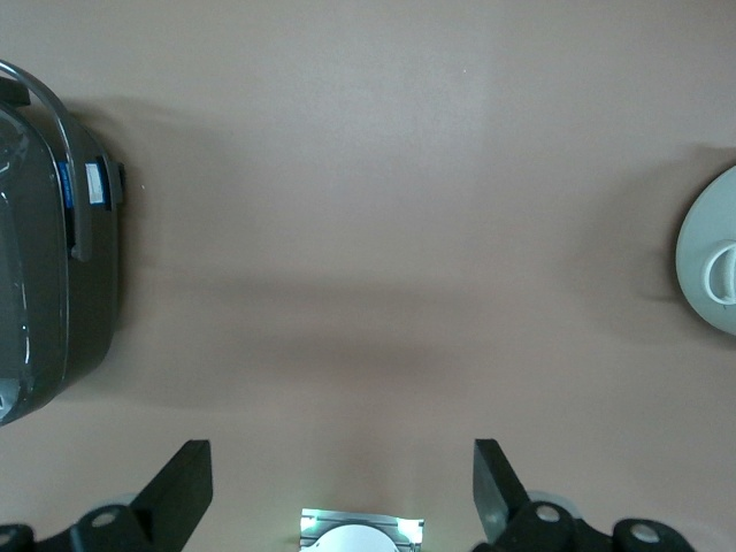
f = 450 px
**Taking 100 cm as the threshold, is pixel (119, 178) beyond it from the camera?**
no

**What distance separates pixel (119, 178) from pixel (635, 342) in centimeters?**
around 73.8 cm

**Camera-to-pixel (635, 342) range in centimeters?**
around 63.8 cm

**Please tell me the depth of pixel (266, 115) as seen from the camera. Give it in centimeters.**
around 56.3 cm

